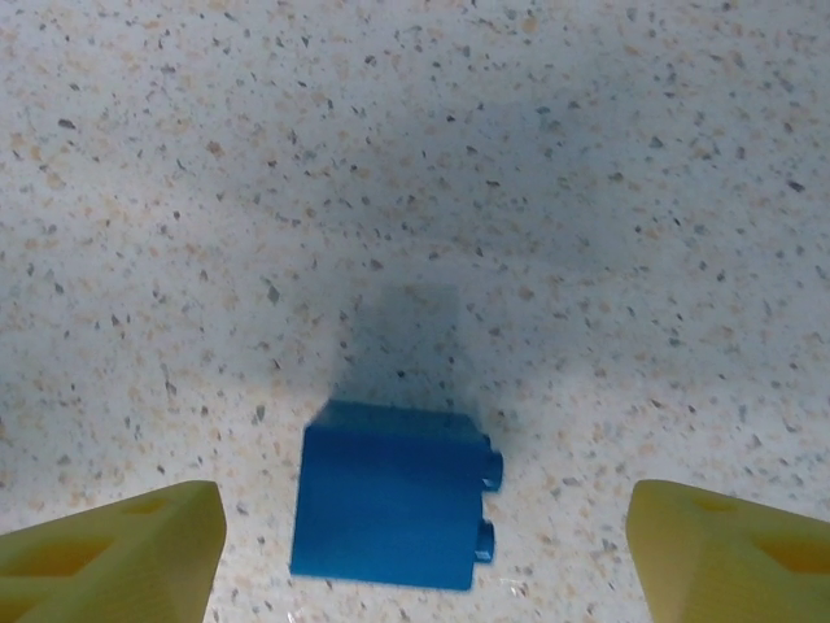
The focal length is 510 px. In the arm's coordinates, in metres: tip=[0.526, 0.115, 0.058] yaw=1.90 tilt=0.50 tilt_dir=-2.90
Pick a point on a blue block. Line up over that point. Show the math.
Blue block: at (388, 499)
Spot straight below the gripper: (421, 488)
Error right in the image: about -0.007 m
Error up in the image: about -0.002 m
Image right, in the arm's axes = (cos(yaw), sin(yaw)) = (cos(1.90), sin(1.90)) = (-0.323, 0.946)
Image up, in the arm's axes = (-sin(yaw), cos(yaw)) = (-0.946, -0.323)
Move = error right * image right + error up * image up = -0.007 * (-0.323, 0.946) + (-0.002) * (-0.946, -0.323) = (0.004, -0.006) m
Goal = tip + move = (0.526, 0.115) + (0.004, -0.006) = (0.530, 0.109) m
Distance to move = sqrt(0.004^2 + (-0.006)^2) = 0.007 m
Lined up to begin with (within 0.02 m)? 0.007 < 0.02, so yes
